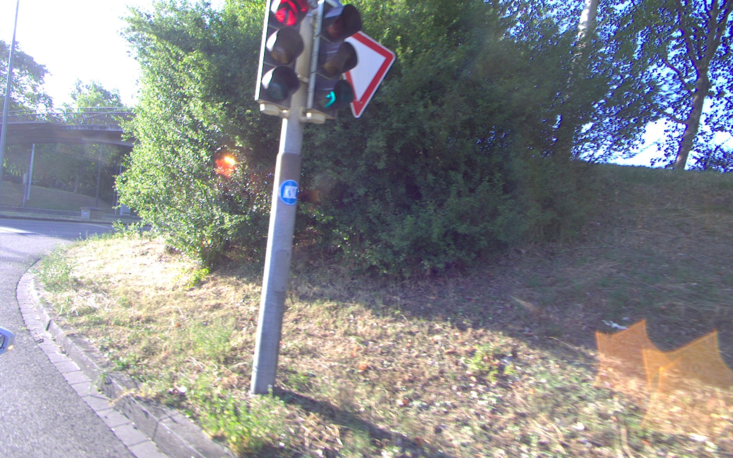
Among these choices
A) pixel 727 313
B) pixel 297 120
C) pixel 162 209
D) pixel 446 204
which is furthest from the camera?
pixel 162 209

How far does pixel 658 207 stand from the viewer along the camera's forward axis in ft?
25.3

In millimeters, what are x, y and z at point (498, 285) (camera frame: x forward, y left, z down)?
(5080, -1759, 602)

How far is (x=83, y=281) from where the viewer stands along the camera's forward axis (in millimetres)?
6555

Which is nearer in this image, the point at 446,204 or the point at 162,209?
the point at 446,204

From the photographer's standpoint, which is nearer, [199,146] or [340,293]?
[340,293]

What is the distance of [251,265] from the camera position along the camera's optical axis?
698 centimetres

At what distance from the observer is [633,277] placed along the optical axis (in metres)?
5.11

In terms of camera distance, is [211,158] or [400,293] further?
[211,158]

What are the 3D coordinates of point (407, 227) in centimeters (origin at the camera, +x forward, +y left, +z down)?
(477, -50, -14)

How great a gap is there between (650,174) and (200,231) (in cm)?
1091

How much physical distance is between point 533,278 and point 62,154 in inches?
2879

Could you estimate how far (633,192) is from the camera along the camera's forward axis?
8695mm

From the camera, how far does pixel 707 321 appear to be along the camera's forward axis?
3.88m

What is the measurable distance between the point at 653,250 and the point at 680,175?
516 centimetres

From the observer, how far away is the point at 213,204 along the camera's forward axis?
6470 millimetres

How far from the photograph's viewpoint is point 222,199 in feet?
21.3

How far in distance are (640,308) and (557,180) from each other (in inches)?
114

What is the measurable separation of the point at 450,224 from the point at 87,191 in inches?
3144

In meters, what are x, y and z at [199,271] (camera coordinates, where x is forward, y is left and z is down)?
(6.48, 2.89, 0.54)

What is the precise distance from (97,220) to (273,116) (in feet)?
110

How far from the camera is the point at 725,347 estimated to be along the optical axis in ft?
11.7

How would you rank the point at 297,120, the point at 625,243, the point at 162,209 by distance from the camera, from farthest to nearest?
the point at 162,209, the point at 625,243, the point at 297,120
